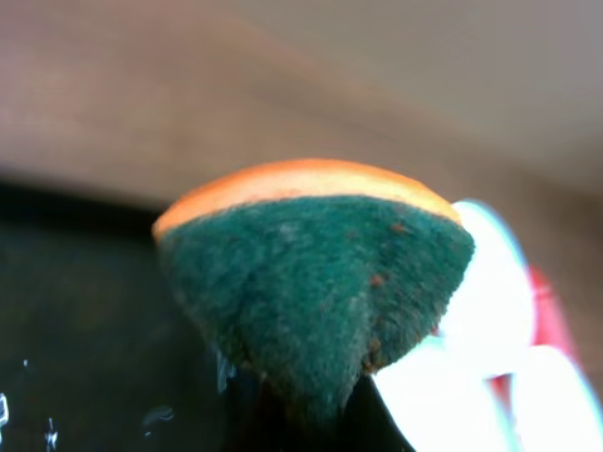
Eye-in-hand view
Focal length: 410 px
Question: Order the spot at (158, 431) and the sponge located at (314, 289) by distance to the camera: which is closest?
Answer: The sponge located at (314, 289).

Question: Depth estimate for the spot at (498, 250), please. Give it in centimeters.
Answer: Roughly 47.5 centimeters.

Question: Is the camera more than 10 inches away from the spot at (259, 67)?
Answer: Yes.

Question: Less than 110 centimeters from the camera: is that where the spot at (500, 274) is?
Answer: Yes.

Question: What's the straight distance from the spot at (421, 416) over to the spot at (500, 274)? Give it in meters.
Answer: Roughly 0.221 meters.

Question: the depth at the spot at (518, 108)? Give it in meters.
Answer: Roughly 0.625 meters.

